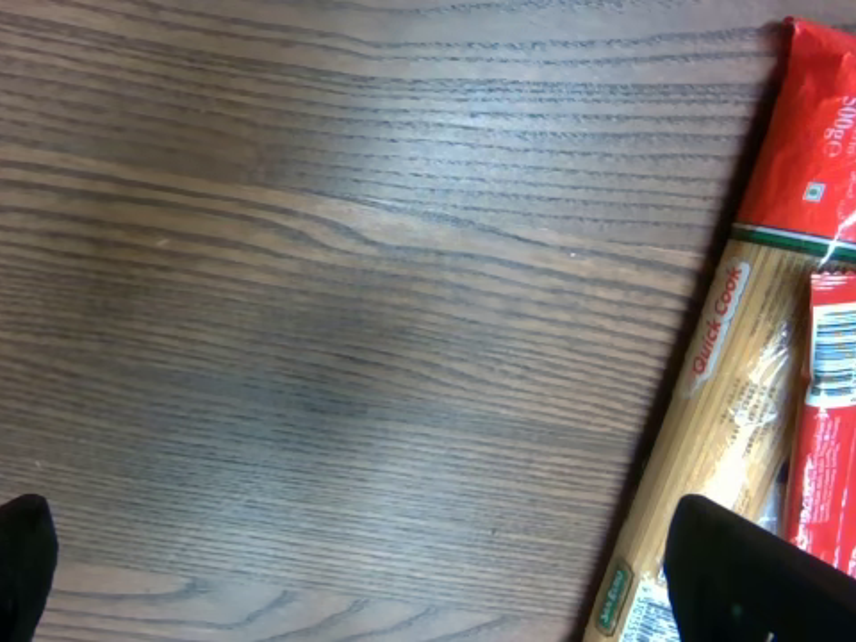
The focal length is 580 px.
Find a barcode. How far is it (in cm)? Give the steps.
Location: (839, 359)
Edge pixels: (835, 406), (843, 303)
Size in the image = √((843 − 835)² + (406 − 303)²) = 103 px
Real size ≈ 3.3 cm
Distance = focal length × real size ÷ size in the image = 580 × 3.3 ÷ 103 = 18.6 cm
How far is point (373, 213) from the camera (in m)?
0.203
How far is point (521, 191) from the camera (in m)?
0.203
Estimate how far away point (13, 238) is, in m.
0.202
